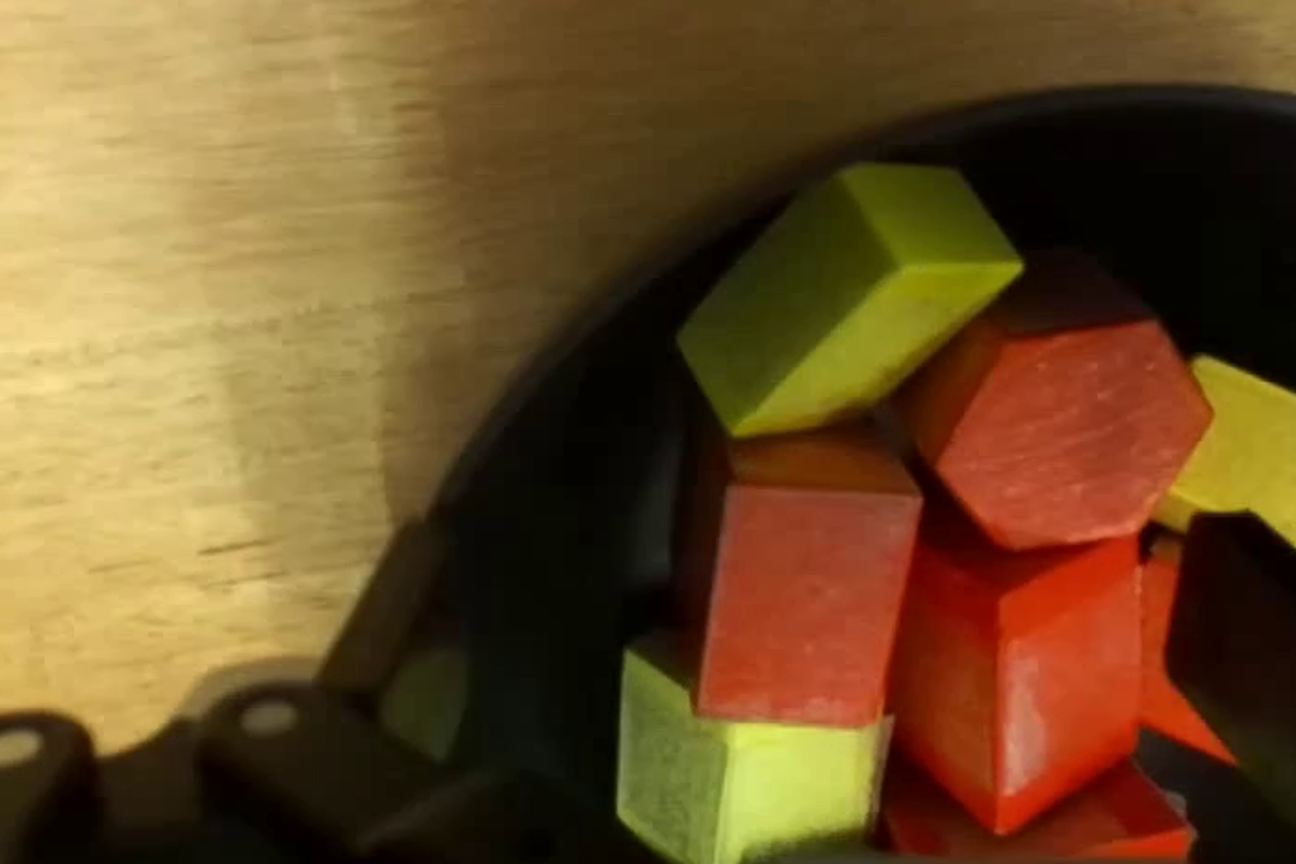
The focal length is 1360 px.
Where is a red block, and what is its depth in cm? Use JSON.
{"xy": [1052, 406], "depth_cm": 18.2}
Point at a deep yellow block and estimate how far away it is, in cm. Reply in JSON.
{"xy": [879, 262], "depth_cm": 16.3}
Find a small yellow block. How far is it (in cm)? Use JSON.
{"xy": [738, 790], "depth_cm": 20.1}
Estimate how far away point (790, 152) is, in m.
0.20
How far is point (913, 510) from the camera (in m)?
0.18
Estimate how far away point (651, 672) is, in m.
0.21
